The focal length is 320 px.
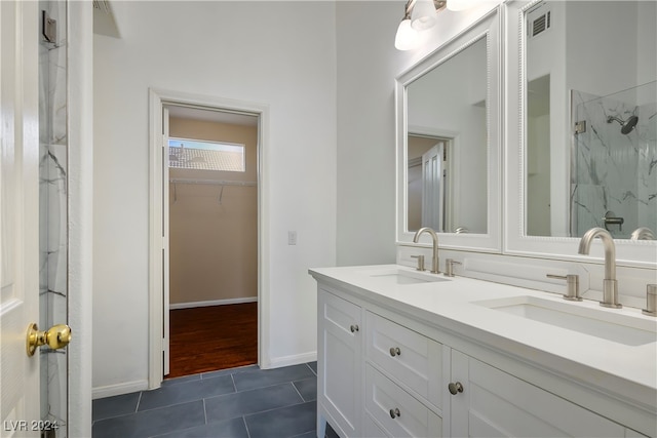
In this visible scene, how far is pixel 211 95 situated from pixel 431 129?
1600 millimetres

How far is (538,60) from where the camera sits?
1.22 metres

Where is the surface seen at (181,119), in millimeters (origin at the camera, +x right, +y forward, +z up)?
(-1874, 4062, 1267)

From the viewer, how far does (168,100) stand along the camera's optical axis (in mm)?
2244

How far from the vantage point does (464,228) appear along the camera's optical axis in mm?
1557

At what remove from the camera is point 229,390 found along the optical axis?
215cm

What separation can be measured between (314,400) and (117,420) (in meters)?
1.15

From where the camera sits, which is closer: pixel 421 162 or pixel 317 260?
pixel 421 162

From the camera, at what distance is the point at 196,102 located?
231cm

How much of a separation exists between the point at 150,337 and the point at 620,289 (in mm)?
2502

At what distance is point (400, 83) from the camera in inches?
77.9

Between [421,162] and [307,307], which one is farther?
[307,307]

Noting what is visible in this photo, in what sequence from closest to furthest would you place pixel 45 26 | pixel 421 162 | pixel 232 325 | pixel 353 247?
pixel 45 26
pixel 421 162
pixel 353 247
pixel 232 325

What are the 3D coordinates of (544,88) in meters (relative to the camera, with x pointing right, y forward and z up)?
(0.81, 1.20, 0.49)

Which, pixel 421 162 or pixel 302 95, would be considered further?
pixel 302 95

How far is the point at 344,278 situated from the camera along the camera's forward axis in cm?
142

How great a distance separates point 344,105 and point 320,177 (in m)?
0.63

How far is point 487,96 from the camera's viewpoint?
1425 millimetres

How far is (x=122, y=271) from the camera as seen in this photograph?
2.14 metres

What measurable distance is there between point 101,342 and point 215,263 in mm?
2268

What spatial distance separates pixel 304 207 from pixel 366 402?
164 cm

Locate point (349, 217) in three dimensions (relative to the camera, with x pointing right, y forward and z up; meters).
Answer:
(0.17, 2.56, 0.01)

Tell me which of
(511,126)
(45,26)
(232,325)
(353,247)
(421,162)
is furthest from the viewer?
(232,325)
